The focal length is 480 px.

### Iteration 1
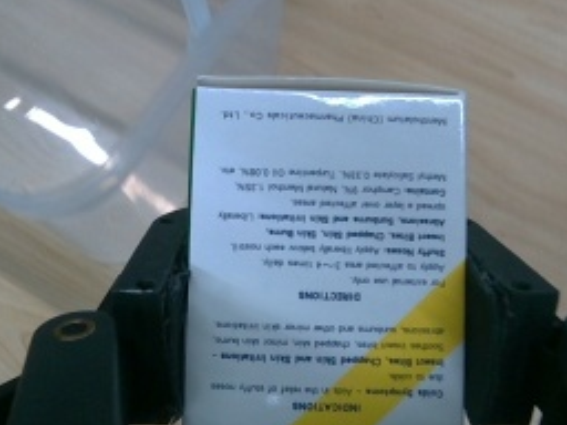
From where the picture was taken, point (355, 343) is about 79 mm away.
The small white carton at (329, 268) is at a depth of 80 mm.

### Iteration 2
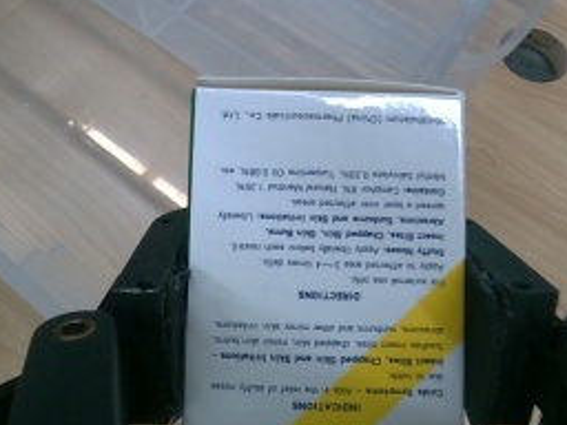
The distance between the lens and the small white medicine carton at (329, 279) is 82 mm.

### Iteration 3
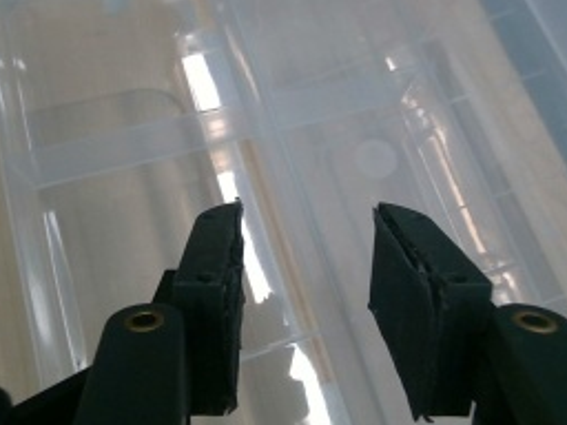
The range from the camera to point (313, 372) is 286 mm.

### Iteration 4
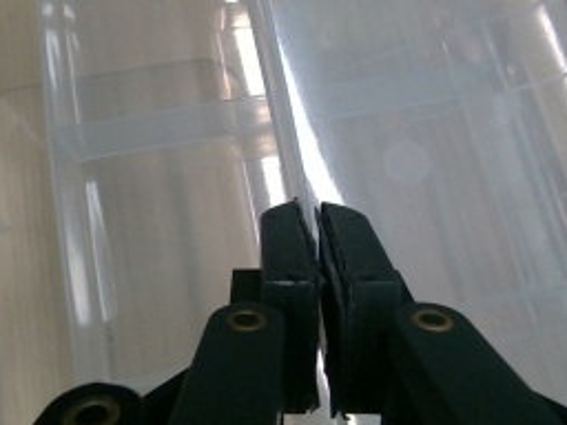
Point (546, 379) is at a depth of 258 mm.
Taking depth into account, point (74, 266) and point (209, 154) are 107 mm apart.
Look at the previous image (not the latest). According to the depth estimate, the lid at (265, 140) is 332 mm from the camera.

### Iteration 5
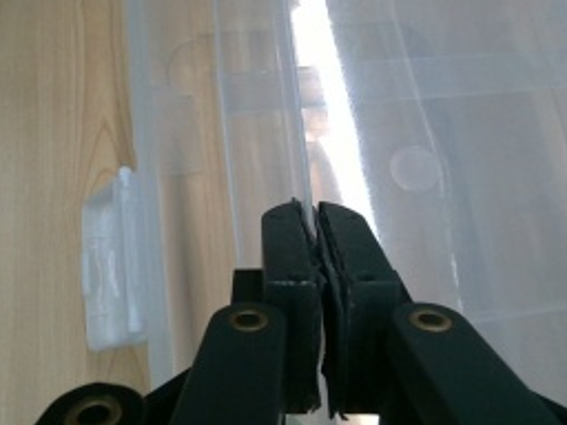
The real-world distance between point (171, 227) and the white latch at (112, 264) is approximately 80 mm.

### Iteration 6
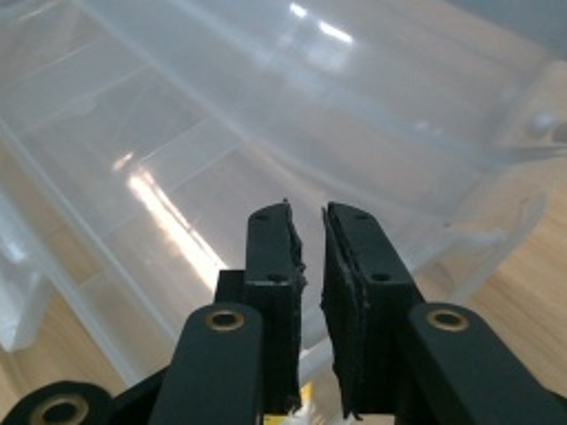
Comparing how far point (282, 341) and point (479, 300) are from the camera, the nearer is point (282, 341).
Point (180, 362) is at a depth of 62 mm.
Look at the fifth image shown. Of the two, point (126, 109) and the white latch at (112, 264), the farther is point (126, 109).
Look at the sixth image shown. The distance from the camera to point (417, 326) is 69 mm.
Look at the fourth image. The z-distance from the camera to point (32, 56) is 317 mm.
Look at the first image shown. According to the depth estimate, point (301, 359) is 79 mm from the camera.
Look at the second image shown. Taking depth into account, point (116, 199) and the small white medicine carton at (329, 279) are 243 mm apart.
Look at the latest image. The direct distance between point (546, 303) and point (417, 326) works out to 255 mm.
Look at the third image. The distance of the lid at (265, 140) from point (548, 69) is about 241 mm.
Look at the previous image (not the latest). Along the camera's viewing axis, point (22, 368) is 246 mm out.
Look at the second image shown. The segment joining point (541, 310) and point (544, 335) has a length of 4 mm.
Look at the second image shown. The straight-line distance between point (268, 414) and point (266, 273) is 23 mm.
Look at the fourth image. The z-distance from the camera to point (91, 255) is 285 mm.
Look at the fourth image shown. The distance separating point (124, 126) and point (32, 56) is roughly 84 mm.
